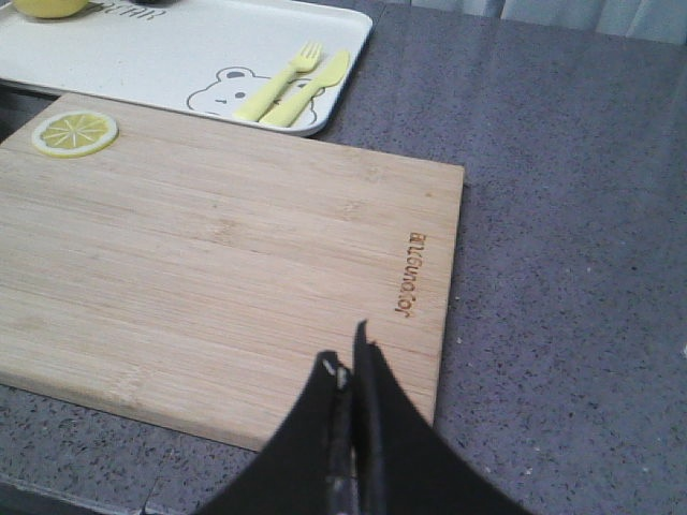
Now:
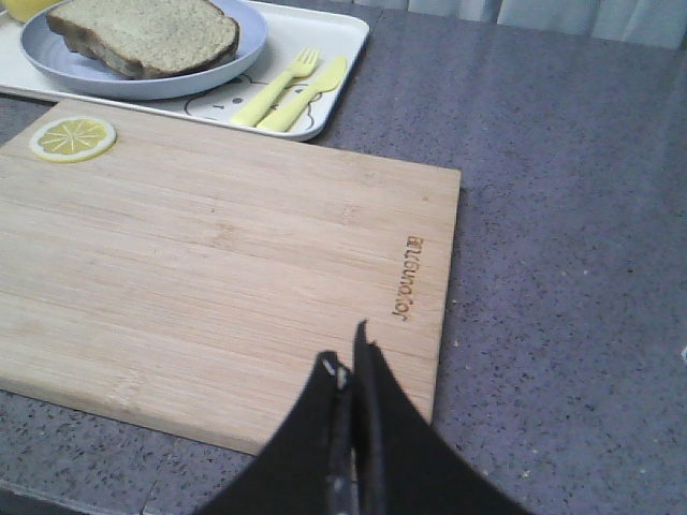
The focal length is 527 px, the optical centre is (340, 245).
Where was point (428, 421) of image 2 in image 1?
[430, 418]
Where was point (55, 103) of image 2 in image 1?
[56, 97]
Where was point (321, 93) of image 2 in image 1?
[324, 88]
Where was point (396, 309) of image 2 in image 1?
[399, 306]
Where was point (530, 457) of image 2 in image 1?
[533, 455]
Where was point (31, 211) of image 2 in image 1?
[33, 206]
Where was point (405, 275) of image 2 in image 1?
[407, 271]
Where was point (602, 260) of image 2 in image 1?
[606, 257]
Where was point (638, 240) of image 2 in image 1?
[642, 237]
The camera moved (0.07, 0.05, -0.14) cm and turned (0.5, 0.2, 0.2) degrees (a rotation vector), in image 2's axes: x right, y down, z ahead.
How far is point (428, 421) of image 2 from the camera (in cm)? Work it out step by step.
Match in image 1: (430, 418)
Lens distortion: small
Corrected for the turn = (430, 418) rotated by (-0.5, -0.2, -0.2) degrees = (429, 423)
Shift in y = 423 - 421 = 2 px, too small to triangulate
Depth by eye ≈ 25.5 cm
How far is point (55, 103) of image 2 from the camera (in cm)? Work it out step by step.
Match in image 1: (56, 97)
Lens distortion: small
Corrected for the turn = (56, 97) rotated by (-0.5, -0.2, -0.2) degrees = (54, 103)
Shift in x = 54 - 55 = -1 px, too small to triangulate
Depth by eye ≈ 46.3 cm
